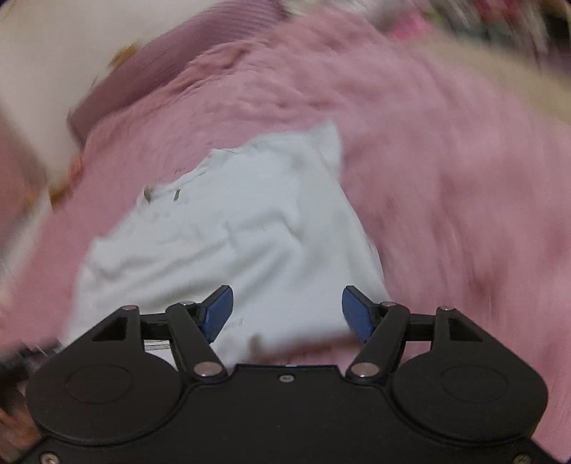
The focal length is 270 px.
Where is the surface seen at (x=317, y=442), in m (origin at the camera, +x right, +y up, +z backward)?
(0.005, -0.040, -0.039)

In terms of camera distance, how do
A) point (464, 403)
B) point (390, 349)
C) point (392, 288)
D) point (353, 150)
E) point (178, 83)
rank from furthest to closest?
point (178, 83), point (353, 150), point (392, 288), point (390, 349), point (464, 403)

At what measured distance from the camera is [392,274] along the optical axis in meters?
0.170

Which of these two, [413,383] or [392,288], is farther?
[392,288]

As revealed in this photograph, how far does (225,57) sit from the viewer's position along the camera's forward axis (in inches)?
43.89

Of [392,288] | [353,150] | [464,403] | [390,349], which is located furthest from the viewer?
[353,150]

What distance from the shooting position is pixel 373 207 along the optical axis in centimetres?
21.6

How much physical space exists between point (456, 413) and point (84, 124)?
7.361 feet

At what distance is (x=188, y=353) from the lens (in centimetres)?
6.2

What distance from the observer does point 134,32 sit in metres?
1.445

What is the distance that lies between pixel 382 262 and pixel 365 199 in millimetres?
70

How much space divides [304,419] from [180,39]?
192.1 centimetres

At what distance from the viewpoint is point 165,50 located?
4.261 ft

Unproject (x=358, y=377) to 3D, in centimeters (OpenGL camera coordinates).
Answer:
(1.6, -3.4, -5.5)

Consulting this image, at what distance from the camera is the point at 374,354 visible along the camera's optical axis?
63 millimetres

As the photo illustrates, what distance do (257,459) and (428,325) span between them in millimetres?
69

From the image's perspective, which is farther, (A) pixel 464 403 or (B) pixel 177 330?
(B) pixel 177 330

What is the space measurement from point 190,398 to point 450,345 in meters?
0.068

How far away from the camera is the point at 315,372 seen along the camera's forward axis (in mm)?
58

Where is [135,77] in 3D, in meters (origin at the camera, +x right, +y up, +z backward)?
(-1.041, 1.048, -1.346)

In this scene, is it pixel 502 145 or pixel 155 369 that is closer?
pixel 155 369

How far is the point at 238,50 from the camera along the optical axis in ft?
3.571

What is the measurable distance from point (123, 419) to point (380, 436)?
52mm
